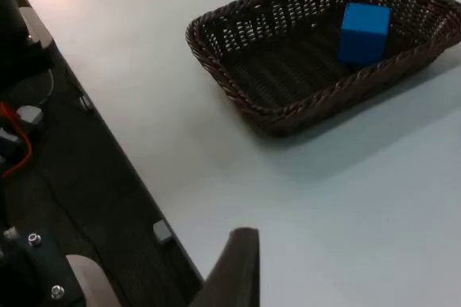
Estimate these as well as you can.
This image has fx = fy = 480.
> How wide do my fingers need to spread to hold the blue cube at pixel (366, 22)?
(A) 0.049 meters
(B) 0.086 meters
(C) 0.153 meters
(A) 0.049 meters
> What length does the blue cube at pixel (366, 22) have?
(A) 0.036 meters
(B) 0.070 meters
(B) 0.070 meters
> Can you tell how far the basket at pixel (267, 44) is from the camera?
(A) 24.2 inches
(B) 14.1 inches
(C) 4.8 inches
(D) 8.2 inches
(A) 24.2 inches
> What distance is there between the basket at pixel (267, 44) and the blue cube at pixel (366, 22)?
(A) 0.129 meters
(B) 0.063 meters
(A) 0.129 meters
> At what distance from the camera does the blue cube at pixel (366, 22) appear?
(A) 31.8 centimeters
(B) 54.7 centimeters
(B) 54.7 centimeters
